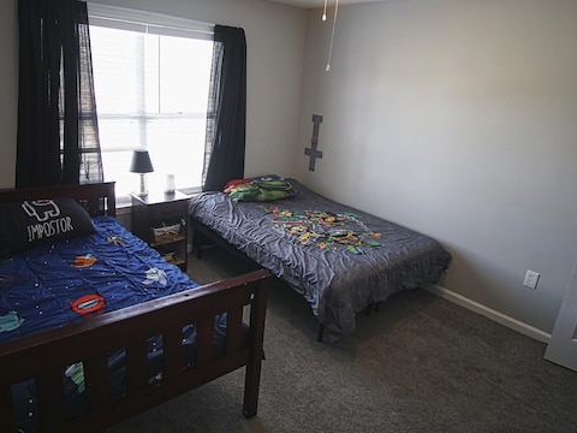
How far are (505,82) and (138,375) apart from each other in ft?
9.27

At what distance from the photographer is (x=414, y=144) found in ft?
10.8

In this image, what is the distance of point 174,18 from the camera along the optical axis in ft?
10.0

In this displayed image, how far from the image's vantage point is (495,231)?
2.94 metres

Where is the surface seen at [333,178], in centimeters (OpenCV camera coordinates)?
(44, -38, 399)

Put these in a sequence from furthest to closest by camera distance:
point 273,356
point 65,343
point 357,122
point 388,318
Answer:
point 357,122 > point 388,318 > point 273,356 > point 65,343

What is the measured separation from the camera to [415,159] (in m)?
3.32

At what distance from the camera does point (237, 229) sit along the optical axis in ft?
9.93

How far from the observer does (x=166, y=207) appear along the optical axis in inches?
122

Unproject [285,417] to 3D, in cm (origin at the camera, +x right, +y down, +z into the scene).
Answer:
(-2, 99, 195)

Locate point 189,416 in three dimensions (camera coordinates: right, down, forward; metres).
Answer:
(-0.48, 0.97, 1.88)

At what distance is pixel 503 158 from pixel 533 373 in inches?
55.0

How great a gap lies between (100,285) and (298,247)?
1.31m

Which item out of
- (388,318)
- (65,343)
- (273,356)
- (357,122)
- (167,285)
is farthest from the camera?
(357,122)

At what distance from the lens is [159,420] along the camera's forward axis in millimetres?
1842

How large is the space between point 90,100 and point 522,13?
2929 millimetres

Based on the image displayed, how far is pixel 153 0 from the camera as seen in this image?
2.88m

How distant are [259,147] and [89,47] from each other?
69.7 inches

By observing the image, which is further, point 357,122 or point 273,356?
point 357,122

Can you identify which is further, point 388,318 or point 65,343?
point 388,318

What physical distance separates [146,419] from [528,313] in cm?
257

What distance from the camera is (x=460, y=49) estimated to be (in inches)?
116

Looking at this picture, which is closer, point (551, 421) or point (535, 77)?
point (551, 421)
